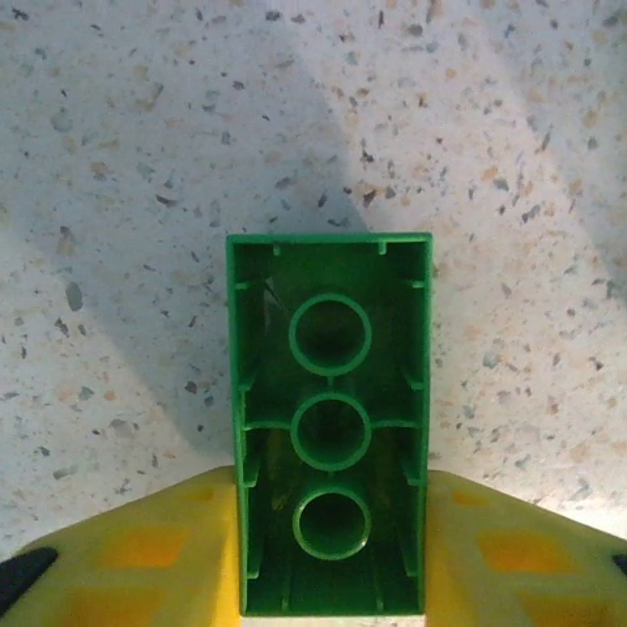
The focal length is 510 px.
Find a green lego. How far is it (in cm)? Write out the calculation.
Location: (365, 340)
Opposite edges: (234, 426), (428, 424)
Size in pixels = √((428 − 234)² + (426 − 424)²) = 194 px
Real size ≈ 3.1 cm
Distance = focal length × real size ÷ size in pixels = 510 × 3.1 ÷ 194 = 8.1 cm
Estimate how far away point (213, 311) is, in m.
0.102
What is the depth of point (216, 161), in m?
0.098
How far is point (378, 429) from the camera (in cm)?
9.6
